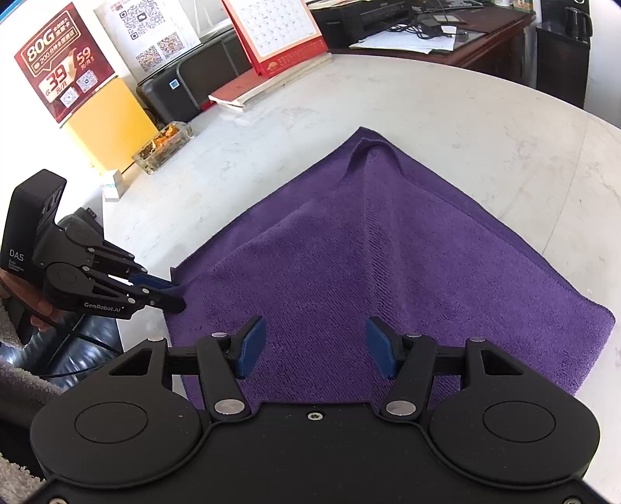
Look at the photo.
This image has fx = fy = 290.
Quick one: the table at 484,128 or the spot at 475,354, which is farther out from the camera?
The table at 484,128
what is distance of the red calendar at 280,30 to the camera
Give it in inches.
18.7in
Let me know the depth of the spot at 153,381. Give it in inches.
2.4in
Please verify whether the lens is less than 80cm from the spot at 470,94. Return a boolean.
True
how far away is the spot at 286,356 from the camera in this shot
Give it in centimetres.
21.0cm
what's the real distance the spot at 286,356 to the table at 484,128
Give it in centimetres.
33.4cm
